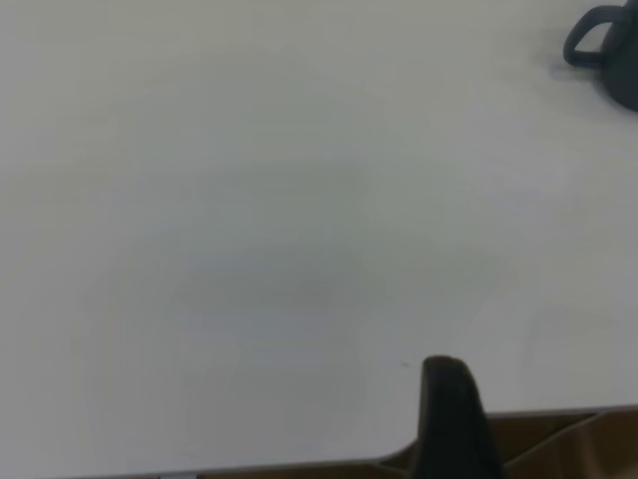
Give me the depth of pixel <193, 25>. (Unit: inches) 23.9 inches from the camera.
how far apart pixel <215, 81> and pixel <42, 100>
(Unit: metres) That's roughly 0.141 metres.
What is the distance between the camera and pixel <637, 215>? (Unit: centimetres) Pixel <637, 215> sits about 52.6 centimetres away.
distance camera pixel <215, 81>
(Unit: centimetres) It's about 58.2 centimetres away.
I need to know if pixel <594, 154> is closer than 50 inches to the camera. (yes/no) yes
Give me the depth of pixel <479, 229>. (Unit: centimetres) Looks like 52.1 centimetres.
